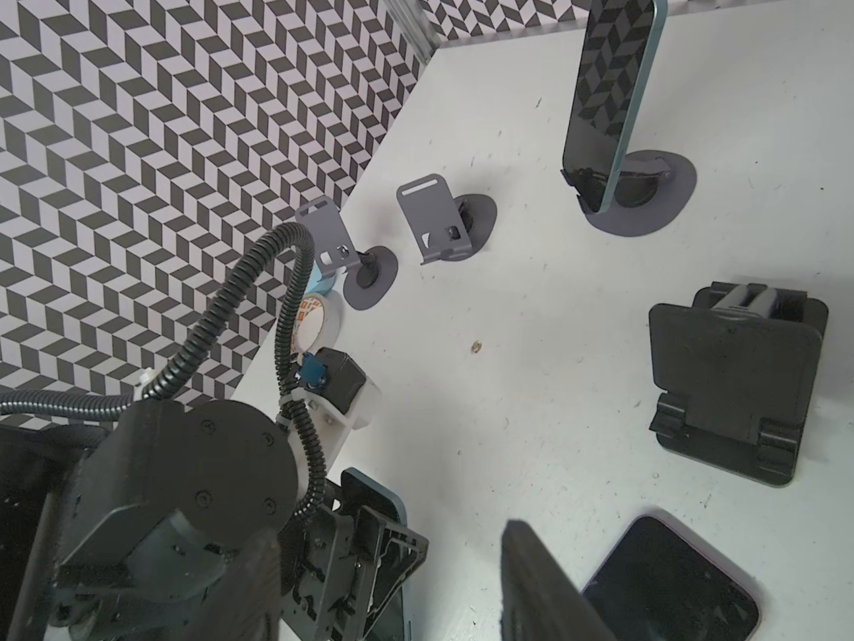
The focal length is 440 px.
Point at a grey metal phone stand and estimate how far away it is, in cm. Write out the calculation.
Location: (371, 268)
Endpoints: (304, 204), (384, 294)
Span in the image = sqrt((384 - 304)**2 + (294 - 204)**2) = 120 px
True span ~ 13.8 cm
Depth = focal length * true span / span in the image = 440 * 13.8 / 120 = 50.6 cm
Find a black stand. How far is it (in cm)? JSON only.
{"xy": [657, 174], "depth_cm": 36.7}
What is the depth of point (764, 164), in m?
0.34
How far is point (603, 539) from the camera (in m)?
0.30
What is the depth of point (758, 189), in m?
0.33
